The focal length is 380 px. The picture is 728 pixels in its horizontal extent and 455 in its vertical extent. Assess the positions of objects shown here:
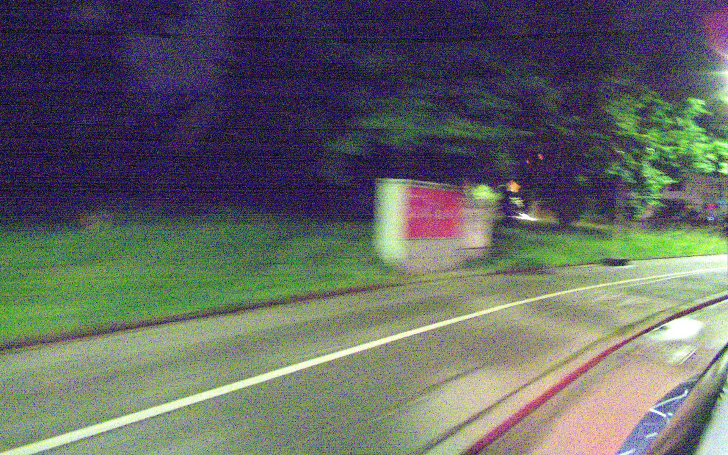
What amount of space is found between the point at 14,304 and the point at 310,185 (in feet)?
53.1

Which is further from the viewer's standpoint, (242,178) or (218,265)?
(242,178)

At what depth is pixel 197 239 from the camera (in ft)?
21.0

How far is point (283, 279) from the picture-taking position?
5.93 metres

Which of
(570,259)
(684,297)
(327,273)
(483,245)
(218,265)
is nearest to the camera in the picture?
(218,265)

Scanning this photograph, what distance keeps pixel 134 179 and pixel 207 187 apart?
13.0 feet

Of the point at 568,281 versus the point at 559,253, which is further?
the point at 559,253

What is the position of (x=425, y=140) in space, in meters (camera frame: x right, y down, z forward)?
(1.21, -1.45, 6.88)

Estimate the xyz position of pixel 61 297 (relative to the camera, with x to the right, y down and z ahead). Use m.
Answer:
(-3.27, 0.79, 4.13)

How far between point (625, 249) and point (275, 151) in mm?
14235

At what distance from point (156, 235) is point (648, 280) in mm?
10502

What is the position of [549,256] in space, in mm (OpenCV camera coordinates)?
(5346, 912, 10576)

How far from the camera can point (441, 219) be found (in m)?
8.43

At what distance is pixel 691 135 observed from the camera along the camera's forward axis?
19.1 m

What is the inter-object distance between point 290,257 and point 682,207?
3869cm

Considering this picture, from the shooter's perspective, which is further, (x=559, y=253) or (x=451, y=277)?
(x=559, y=253)

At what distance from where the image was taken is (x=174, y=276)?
522cm

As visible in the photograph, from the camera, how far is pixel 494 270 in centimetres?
889

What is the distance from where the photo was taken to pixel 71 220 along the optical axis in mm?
7285

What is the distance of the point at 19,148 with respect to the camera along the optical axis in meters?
10.6

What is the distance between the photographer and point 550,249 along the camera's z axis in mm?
11857

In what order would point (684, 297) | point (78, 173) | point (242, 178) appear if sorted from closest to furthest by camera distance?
point (684, 297) → point (78, 173) → point (242, 178)

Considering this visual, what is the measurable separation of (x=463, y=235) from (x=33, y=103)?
9.07 metres
